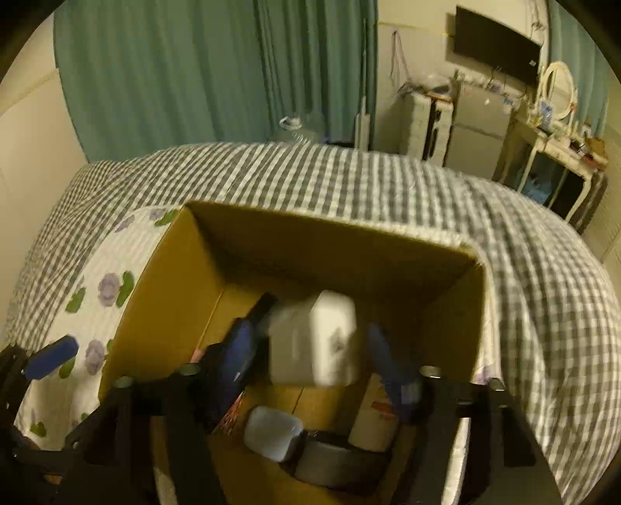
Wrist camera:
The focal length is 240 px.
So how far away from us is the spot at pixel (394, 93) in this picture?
1427 mm.
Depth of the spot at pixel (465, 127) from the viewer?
1120 mm.
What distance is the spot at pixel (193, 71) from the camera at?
893 mm.
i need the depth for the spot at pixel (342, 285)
216 mm.
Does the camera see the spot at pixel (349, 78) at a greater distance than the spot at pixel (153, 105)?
Yes.
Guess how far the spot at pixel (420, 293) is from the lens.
179 mm.
